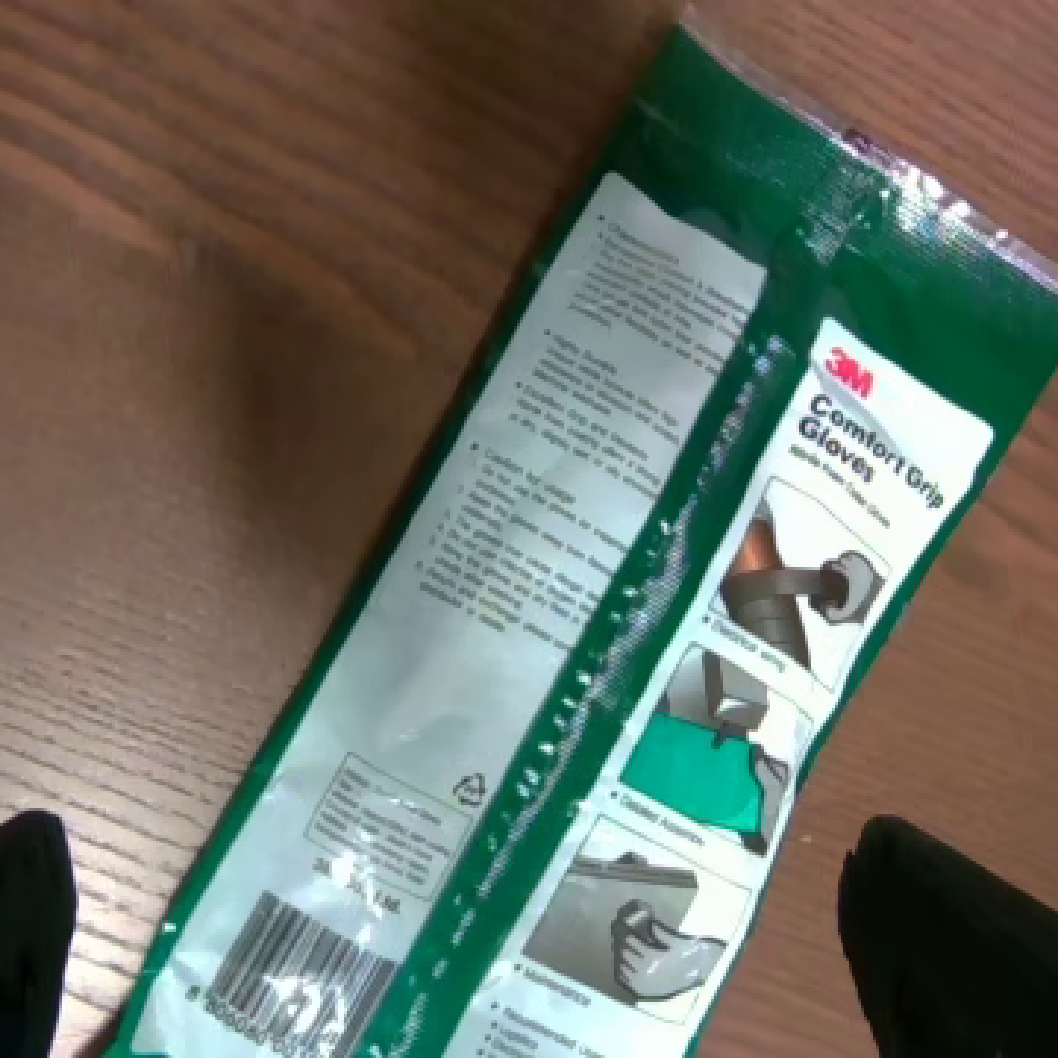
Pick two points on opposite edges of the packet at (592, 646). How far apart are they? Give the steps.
Real size ≈ 12.3 cm
Opposite edges: (389, 533), (807, 766)
Size in pixels = sqrt((807 - 389)^2 + (766 - 533)^2) = 479 px
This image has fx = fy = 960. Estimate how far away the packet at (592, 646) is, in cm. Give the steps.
Depth = focal length * real size / size in pixels = 960 * 12.3 / 479 = 24.7 cm
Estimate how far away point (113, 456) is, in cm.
22.8
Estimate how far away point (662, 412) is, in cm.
23.6
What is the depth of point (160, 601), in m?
0.230
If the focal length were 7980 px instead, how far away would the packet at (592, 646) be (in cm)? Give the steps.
Depth = focal length * real size / size in pixels = 7980 * 12.3 / 479 = 204.9 cm
